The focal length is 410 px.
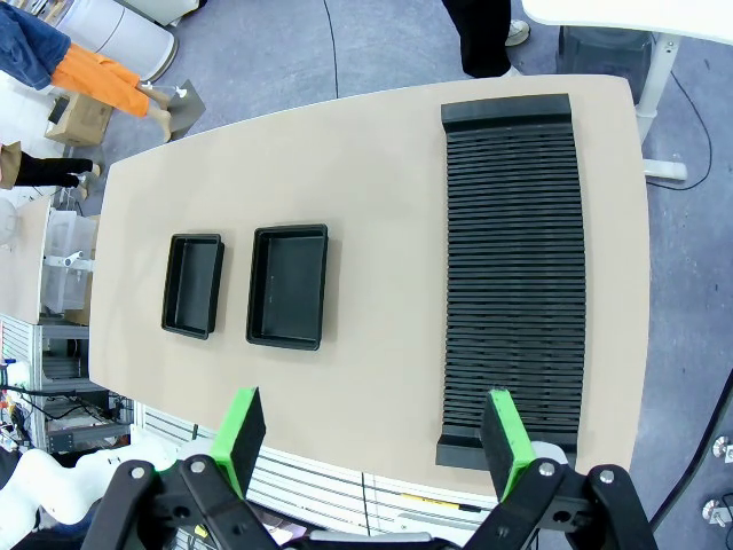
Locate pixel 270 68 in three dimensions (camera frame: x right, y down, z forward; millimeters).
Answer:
(-488, -1115, 1853)

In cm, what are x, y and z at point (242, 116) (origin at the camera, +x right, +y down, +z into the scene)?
(-63.1, -86.6, 189.9)

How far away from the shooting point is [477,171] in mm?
524

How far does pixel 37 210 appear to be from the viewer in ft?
4.87

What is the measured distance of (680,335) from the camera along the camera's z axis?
1099mm

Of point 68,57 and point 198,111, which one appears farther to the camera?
point 198,111

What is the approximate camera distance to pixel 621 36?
85.1cm

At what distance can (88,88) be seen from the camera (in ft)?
5.22

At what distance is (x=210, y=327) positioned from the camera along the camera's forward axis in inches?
27.33

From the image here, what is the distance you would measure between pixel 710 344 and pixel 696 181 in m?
0.58

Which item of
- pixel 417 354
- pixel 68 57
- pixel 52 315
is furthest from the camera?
pixel 52 315

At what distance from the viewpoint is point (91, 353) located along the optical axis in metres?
0.92

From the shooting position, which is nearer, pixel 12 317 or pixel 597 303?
pixel 597 303

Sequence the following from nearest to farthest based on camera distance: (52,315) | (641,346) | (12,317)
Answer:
(641,346) → (12,317) → (52,315)

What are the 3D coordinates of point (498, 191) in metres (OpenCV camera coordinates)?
(0.174, -0.124, 0.509)

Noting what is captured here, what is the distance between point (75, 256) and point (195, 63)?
1.40m

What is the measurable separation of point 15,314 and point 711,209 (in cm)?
306.7

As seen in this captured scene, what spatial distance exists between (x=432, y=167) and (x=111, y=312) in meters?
0.82

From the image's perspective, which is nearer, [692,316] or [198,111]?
[692,316]

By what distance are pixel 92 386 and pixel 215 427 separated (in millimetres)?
1544

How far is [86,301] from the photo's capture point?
5.878ft

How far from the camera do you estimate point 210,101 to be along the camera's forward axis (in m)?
2.02

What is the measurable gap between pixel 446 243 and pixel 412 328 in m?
0.13
